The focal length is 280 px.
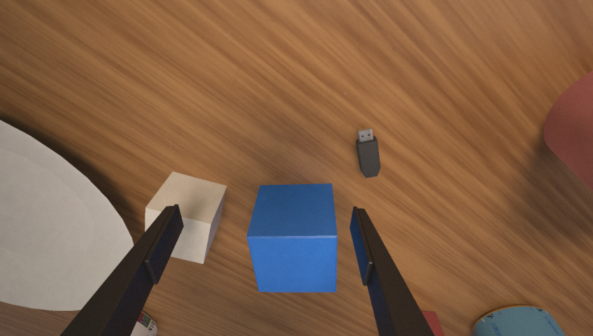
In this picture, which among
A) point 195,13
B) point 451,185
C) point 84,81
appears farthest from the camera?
point 451,185

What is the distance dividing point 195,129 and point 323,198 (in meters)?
0.09

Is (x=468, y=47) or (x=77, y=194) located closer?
(x=468, y=47)

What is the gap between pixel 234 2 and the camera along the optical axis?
0.441ft

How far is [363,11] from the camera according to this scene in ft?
0.44

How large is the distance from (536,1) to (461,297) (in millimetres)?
225

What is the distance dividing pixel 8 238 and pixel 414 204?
314mm

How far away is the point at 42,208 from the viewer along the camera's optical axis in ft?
0.68

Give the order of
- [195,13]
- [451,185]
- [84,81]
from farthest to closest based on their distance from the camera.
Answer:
[451,185] > [84,81] > [195,13]

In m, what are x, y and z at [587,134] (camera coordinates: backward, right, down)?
(-0.130, 0.133, -0.015)

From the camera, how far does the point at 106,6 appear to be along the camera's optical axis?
0.452 feet

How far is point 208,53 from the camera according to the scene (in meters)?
0.15

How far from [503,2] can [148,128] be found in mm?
197

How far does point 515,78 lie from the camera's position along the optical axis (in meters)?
0.15

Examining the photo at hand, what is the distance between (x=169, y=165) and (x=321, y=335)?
231mm

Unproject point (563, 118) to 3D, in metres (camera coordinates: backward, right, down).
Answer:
(-0.144, 0.136, -0.025)

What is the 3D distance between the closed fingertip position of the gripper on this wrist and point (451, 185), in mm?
129

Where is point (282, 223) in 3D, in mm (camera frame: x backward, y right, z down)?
(-158, -8, 31)

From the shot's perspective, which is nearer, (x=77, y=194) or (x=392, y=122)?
(x=392, y=122)

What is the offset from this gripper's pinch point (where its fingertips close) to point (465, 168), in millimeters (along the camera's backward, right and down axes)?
(-50, 120, -21)

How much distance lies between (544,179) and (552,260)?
8.5 centimetres

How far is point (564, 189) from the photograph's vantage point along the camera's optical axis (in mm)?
182

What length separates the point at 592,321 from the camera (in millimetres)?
257

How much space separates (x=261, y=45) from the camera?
0.473 ft

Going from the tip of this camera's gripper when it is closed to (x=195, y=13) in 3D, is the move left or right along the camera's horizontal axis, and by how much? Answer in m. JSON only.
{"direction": "left", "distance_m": 0.036}
